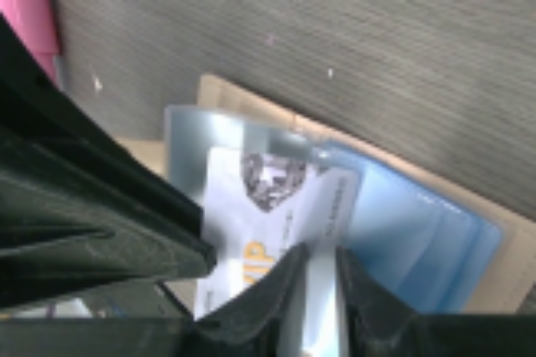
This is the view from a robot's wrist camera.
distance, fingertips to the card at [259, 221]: 0.026 m
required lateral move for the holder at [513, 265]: Right
